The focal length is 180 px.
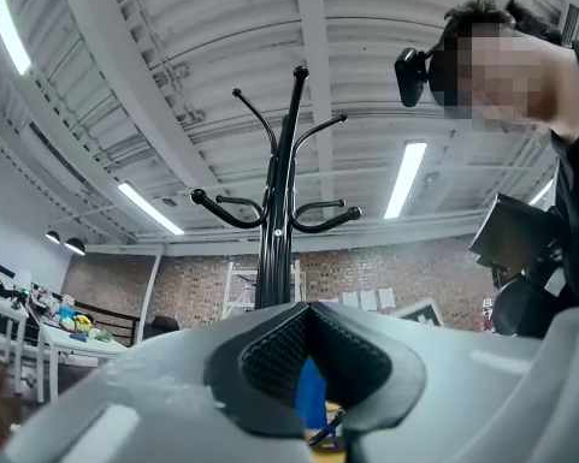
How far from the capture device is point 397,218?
8.263ft

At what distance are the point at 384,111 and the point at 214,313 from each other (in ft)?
12.205

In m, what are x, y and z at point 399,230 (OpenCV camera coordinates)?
(1.886, 0.009, 2.814)

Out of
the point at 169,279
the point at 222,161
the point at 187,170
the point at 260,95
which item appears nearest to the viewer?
the point at 260,95

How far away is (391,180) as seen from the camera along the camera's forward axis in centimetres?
229.7

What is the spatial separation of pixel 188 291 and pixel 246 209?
1.899 metres

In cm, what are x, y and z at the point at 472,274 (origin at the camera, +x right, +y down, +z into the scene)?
(303.4, 82.8, 217.1)

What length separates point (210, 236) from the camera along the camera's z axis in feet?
10.835

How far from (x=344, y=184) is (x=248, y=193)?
1.459m

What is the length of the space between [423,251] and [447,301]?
2.958 feet

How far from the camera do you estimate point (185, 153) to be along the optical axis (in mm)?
1831

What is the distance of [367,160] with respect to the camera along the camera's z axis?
79.79 inches

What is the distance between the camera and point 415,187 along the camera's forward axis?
88.29 inches

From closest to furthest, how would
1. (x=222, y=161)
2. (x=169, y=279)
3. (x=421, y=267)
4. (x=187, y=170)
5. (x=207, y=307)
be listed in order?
(x=187, y=170), (x=222, y=161), (x=421, y=267), (x=207, y=307), (x=169, y=279)

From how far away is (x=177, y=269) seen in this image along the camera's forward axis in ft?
11.293

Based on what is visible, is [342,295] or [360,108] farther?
[342,295]

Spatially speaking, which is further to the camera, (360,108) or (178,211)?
(178,211)

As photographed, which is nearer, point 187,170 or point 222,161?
point 187,170

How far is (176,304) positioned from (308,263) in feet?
8.545

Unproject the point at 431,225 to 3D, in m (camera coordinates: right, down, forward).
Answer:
(2.531, -0.058, 2.694)

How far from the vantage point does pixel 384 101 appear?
1.340m

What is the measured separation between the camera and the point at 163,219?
2.350m

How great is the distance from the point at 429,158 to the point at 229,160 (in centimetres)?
261.4
